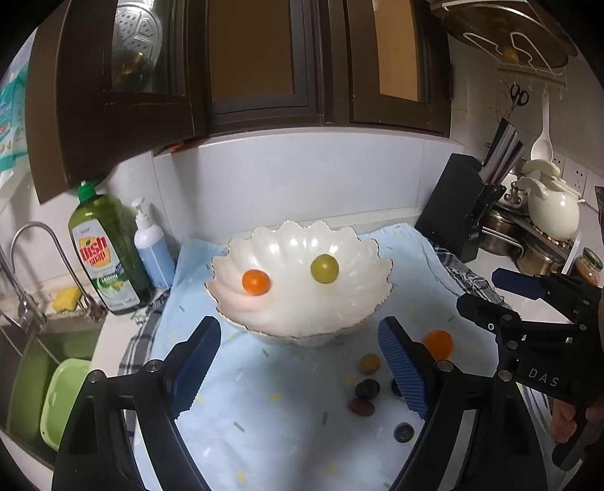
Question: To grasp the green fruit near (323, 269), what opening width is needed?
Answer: 4.8 cm

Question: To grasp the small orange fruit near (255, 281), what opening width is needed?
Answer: 4.8 cm

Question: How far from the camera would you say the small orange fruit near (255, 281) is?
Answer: 36.2 cm

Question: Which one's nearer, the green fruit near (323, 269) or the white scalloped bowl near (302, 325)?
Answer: the white scalloped bowl

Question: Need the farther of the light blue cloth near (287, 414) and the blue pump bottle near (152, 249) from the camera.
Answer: the blue pump bottle

